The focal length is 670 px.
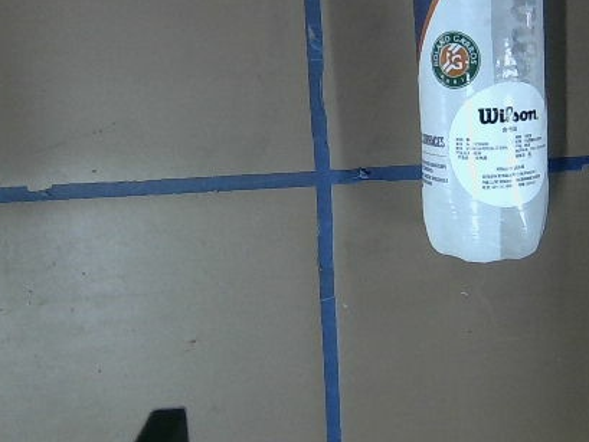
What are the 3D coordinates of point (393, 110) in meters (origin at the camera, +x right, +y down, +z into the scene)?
(0.065, -0.072, 0.426)

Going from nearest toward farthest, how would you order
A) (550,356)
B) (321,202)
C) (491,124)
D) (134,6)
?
(491,124)
(134,6)
(321,202)
(550,356)

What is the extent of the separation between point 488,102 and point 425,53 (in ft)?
0.149

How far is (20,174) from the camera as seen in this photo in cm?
44.0

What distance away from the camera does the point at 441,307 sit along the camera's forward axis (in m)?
0.462

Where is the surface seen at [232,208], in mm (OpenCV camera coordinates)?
(-41, -9, 445)

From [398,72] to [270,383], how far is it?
0.764ft

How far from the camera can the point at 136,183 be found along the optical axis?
1.447 ft

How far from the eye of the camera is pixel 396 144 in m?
0.432

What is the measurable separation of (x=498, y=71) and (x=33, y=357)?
1.177 feet

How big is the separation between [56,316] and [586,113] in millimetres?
380

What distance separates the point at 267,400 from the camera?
48.3cm

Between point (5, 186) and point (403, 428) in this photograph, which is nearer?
point (5, 186)

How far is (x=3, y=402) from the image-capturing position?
485 millimetres

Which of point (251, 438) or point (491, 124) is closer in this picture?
point (491, 124)

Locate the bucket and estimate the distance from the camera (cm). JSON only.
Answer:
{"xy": [481, 128], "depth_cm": 35.5}

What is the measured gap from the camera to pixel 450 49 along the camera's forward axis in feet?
1.150

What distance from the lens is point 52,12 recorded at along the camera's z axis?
41.2 centimetres
